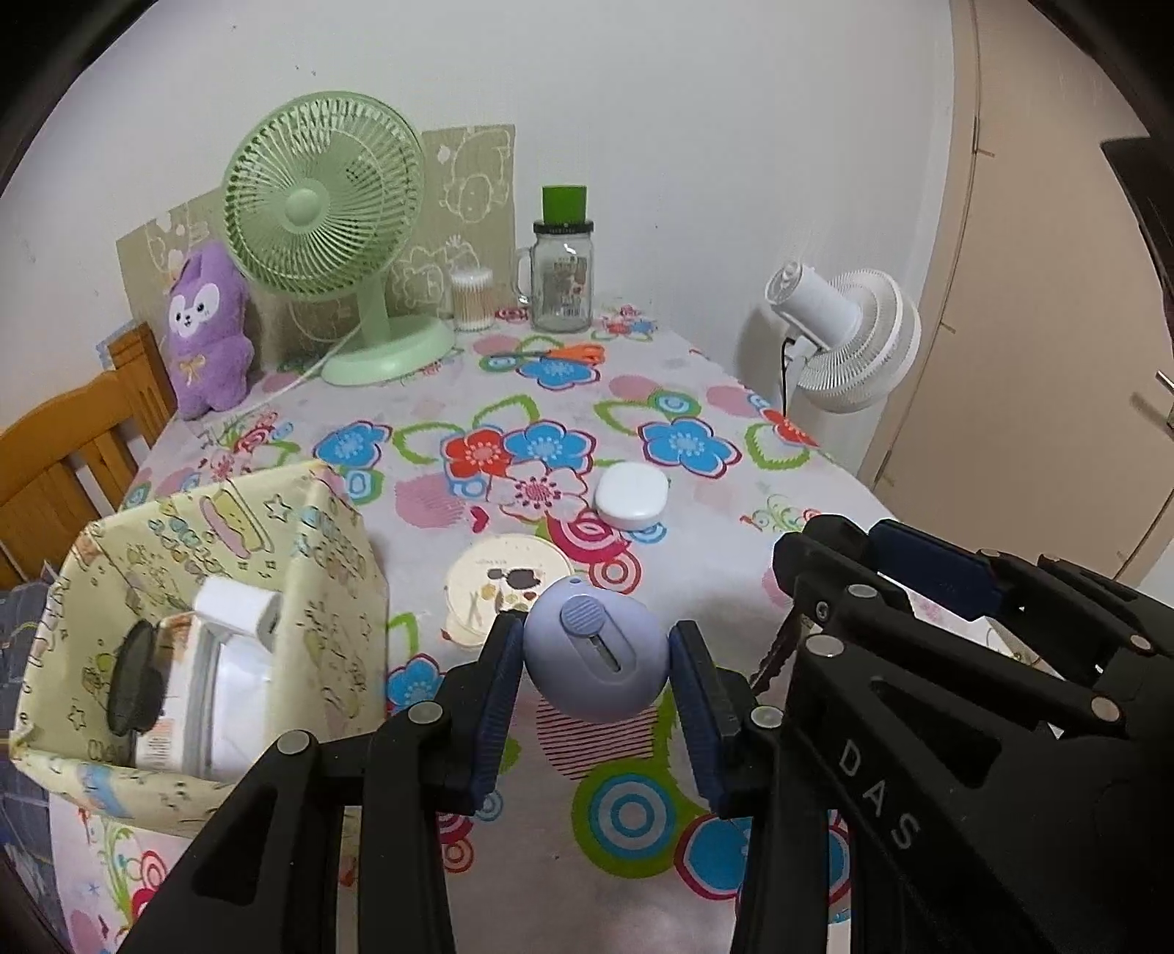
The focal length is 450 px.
the white charger is the destination; in depth from the camera, the green fan at (331, 221) goes closer
The lavender egg-shaped cutter sits, compared with the green fan at (331, 221), to the right in the photo.
If the robot picked up the round cream compact, it would carry it to the white charger by moving it to the left in the frame.
If the green fan at (331, 221) were picked up and set down at the white fan at (844, 337), it would have traveled across the image to the right.
In the frame, the swab tub at (471, 299) relative to the white fan at (844, 337) is on the left.
Toward the round cream compact, the swab tub at (471, 299) must move in the image in this vertical direction: down.
Pushing the patterned fabric box at (334, 579) to the round cream compact moves it, in depth from the camera, farther
